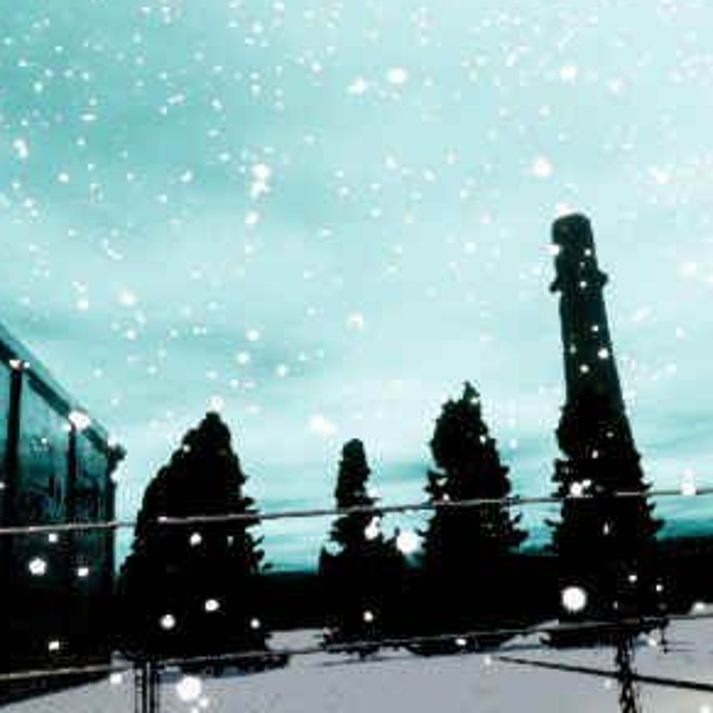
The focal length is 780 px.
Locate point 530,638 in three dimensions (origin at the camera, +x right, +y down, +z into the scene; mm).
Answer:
(13698, 22124, 57952)

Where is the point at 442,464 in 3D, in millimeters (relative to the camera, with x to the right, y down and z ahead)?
(4898, 6126, 42097)

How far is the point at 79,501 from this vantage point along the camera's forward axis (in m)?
51.3

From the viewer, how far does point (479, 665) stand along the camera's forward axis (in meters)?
27.3

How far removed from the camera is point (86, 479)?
53.9 metres

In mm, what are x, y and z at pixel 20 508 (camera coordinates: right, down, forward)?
(-15740, 7574, 39030)

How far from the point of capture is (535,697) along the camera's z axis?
15.6 meters

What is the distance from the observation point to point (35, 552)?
1665 inches

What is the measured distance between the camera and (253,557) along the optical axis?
148 feet

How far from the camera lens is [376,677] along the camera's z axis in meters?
25.9

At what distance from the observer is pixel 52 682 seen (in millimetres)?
43707

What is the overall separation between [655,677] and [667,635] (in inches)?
1212

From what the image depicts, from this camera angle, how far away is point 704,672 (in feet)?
51.7
